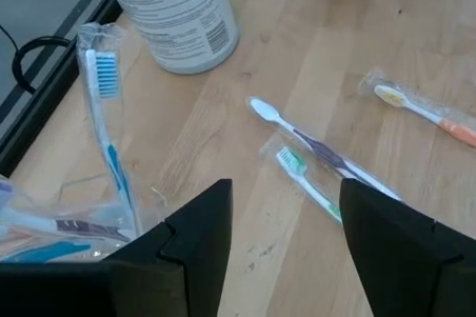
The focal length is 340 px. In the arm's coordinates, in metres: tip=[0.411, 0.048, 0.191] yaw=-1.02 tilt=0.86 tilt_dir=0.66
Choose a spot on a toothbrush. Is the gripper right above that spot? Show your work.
Toothbrush: pixel (338, 162)
Going straight down, the gripper lands at: (295, 268)
Error right in the picture ≈ 0.043 m
Error up in the picture ≈ 0.085 m
Picture right, in the arm's axes = (cos(yaw), sin(yaw)) = (cos(-1.02), sin(-1.02)) = (0.523, -0.852)
Picture up, in the arm's axes = (-sin(yaw), cos(yaw)) = (0.852, 0.523)
Move = error right * picture right + error up * picture up = 0.043 * (0.523, -0.852) + 0.085 * (0.852, 0.523) = (0.095, 0.008) m
New position = tip + move = (0.411, 0.048) + (0.095, 0.008) = (0.506, 0.056) m
Distance to move = sqrt(0.095^2 + 0.008^2) = 0.095 m
Lined up (within 0.02 m)? 0.095 >= 0.02, so no
